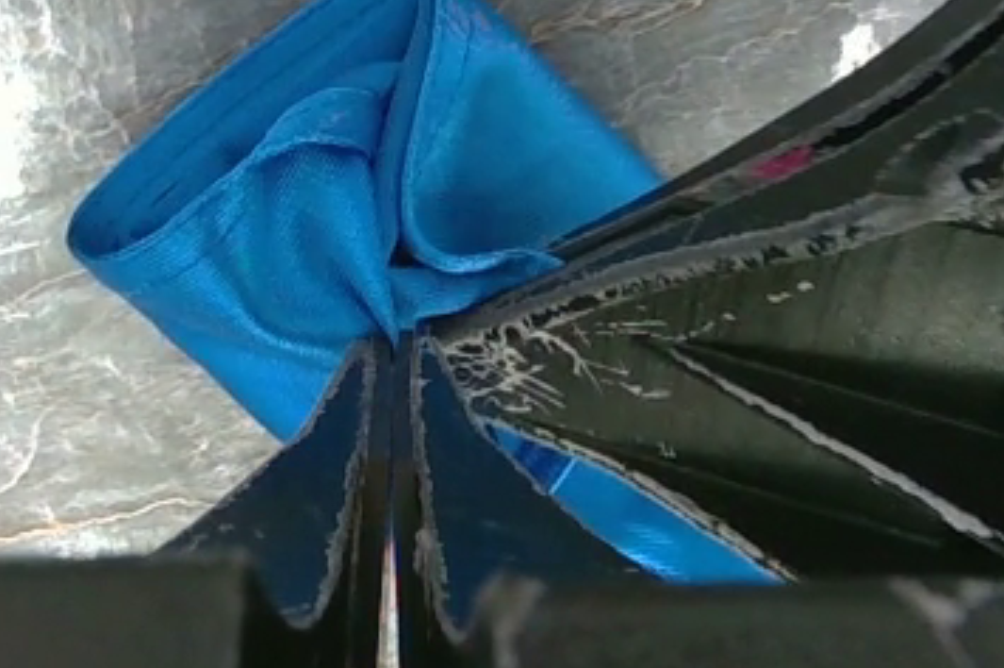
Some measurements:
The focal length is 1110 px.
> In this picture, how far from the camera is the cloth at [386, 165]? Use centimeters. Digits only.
15
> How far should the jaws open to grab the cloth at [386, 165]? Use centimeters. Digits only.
7
